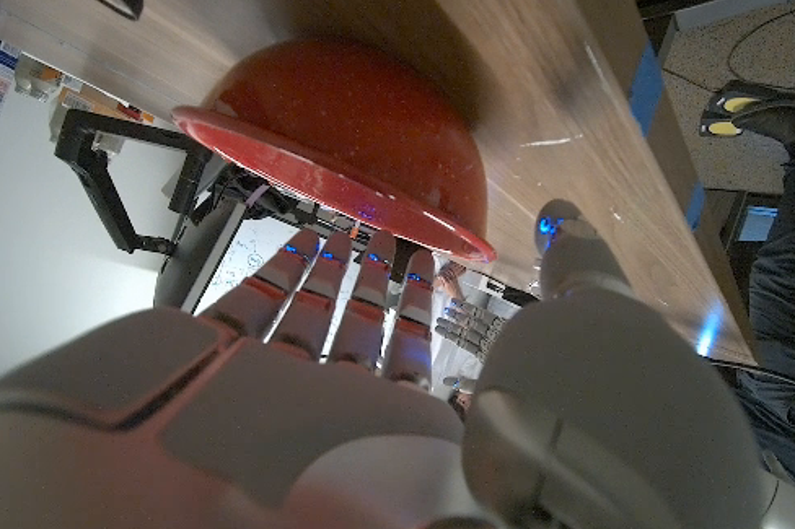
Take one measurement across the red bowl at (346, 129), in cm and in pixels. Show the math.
Actual size ~ 10.8 cm
Edges: (226, 73), (485, 188)
Size in pixels = sqrt((485 - 226)**2 + (188 - 73)**2) = 283 px
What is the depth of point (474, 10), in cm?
10.8
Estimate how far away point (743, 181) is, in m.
1.734
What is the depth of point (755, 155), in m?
1.522
